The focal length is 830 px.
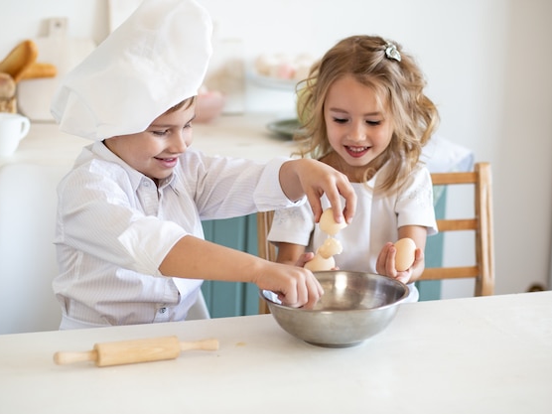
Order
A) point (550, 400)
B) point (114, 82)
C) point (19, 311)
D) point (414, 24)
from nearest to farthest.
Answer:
point (550, 400), point (114, 82), point (19, 311), point (414, 24)

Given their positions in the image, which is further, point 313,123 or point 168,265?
point 313,123

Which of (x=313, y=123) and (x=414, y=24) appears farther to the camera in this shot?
(x=414, y=24)

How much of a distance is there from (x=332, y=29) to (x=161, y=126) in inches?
56.0

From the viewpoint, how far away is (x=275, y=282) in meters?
1.06

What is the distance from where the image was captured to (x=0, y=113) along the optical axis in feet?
7.00

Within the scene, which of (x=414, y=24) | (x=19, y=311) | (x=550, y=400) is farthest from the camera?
(x=414, y=24)

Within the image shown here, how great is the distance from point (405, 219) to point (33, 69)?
122 centimetres

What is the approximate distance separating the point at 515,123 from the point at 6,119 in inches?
67.1

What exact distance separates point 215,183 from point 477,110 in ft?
5.04

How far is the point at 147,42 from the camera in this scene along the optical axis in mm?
1217

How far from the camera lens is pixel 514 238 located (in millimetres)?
2977

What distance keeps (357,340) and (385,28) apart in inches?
68.0

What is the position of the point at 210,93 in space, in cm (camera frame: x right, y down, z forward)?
(-19, -33, 243)

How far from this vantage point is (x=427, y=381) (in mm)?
1041

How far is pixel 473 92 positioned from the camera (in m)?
2.79

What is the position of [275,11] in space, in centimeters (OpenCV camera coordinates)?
(0, -60, 255)

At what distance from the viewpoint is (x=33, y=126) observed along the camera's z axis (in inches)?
93.4

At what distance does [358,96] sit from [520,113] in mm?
1414

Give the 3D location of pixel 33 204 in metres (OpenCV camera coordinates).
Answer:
(-0.45, -0.01, 1.54)

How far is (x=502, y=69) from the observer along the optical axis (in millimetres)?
2805

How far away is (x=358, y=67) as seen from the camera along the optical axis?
1638 millimetres

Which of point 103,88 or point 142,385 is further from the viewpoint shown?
point 103,88
